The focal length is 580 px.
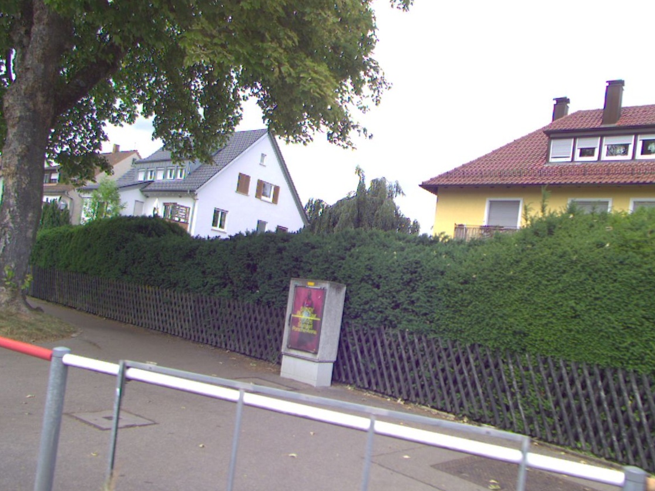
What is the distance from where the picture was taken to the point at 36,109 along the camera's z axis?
34.4 feet

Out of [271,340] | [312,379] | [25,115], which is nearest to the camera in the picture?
[312,379]

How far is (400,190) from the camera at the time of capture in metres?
49.3

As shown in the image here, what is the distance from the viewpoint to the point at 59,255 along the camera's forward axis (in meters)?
16.4

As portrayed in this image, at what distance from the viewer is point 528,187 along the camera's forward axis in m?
22.4

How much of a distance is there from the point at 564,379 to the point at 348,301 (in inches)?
134

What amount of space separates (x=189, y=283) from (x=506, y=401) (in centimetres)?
721

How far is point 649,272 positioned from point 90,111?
1362 centimetres

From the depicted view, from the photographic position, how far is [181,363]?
8.58 m

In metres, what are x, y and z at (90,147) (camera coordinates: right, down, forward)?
(-5.90, -2.32, 15.13)

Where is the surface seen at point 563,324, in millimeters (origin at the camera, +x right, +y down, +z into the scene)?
(2590, 834, 6172)

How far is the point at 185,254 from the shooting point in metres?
12.3

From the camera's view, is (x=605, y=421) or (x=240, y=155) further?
(x=240, y=155)

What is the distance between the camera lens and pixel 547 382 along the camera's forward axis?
6227 millimetres

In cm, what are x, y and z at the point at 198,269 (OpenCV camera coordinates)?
(-253, 46, 1164)

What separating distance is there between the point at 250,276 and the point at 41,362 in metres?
3.95

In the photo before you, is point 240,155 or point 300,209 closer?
point 240,155

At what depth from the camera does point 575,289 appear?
6150 mm

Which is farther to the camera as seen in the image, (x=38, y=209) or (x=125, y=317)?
(x=125, y=317)

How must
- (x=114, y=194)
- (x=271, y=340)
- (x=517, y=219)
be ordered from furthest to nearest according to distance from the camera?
1. (x=114, y=194)
2. (x=517, y=219)
3. (x=271, y=340)

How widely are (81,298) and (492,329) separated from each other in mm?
11713

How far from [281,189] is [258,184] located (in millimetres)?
2194

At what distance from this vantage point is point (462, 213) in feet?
79.3
